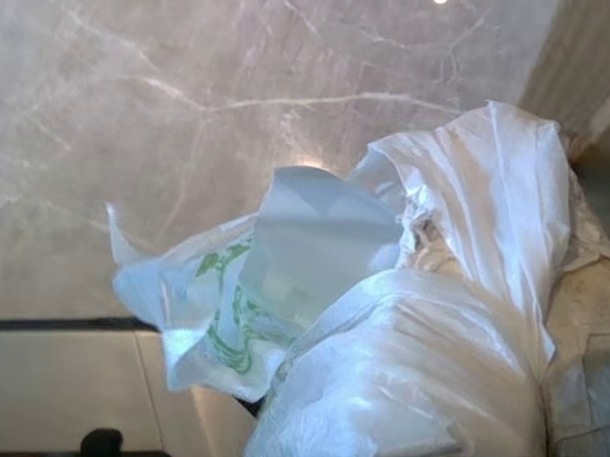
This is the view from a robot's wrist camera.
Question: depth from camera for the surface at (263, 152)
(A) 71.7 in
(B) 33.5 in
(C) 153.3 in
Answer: (B)

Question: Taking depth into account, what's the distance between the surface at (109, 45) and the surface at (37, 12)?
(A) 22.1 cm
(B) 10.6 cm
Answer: (B)

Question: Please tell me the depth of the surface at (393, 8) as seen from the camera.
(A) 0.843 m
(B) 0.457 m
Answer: (A)

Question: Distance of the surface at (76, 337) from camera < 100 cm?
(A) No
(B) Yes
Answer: (B)

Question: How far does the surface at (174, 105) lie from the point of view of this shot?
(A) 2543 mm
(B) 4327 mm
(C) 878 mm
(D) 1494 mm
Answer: (C)

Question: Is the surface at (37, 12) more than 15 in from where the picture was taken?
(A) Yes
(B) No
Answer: (A)

